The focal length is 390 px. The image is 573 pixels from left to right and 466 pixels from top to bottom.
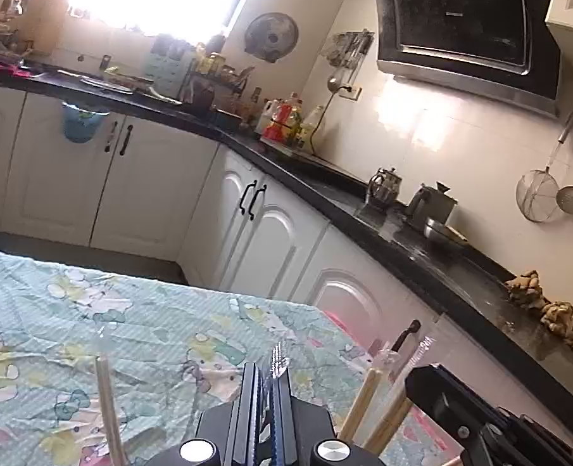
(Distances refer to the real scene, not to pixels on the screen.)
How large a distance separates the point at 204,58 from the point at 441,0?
47.76 inches

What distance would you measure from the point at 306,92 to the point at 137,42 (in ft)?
3.22

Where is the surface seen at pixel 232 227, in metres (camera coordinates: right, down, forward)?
(-0.191, -0.022, 1.389)

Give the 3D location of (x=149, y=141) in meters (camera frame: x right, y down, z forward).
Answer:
(-0.537, -0.377, 1.463)

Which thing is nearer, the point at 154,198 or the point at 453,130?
the point at 453,130

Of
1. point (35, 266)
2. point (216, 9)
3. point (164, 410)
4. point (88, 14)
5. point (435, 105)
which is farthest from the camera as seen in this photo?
point (216, 9)

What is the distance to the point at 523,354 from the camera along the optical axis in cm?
48.6

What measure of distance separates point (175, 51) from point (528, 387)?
2039 mm

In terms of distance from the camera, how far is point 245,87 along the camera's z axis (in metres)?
2.04

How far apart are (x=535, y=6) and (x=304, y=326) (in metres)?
1.16

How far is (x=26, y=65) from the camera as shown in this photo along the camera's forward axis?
1.29 metres

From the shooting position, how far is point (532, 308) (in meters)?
0.83

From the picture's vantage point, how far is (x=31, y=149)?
1.23m

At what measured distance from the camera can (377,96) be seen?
1.74m

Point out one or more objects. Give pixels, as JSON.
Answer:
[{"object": "clear plastic fork", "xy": [278, 363]}, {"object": "black counter", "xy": [452, 273]}]

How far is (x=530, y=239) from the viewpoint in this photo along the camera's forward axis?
1034 millimetres

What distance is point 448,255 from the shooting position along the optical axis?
1.01 metres

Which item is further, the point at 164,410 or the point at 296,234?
the point at 296,234
